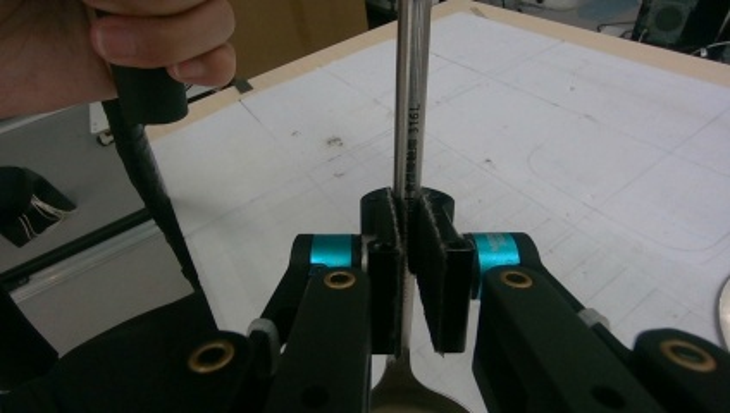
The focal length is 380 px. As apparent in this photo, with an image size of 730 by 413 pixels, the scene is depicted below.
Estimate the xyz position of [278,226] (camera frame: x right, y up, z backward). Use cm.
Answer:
(-7.4, -1.7, -31.7)

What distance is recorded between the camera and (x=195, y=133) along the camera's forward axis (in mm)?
450

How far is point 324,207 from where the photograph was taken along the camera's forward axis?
325 mm

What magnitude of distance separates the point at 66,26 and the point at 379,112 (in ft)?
1.03

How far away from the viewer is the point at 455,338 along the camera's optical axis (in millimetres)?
82

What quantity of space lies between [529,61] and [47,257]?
1504 millimetres

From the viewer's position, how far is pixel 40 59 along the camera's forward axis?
0.463 feet

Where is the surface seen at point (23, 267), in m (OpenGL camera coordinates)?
(-1.087, -0.196, -1.182)

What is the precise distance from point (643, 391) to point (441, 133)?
1.139 feet

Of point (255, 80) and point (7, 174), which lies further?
point (255, 80)

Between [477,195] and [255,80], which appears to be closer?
[477,195]

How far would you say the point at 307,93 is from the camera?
47.9cm

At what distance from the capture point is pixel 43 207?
52.33 inches

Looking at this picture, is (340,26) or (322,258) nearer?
(322,258)

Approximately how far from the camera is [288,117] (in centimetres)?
44.4

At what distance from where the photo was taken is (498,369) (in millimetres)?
68

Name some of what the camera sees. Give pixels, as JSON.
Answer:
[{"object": "shaft", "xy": [412, 110]}]

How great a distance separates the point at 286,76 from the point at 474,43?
0.27 m
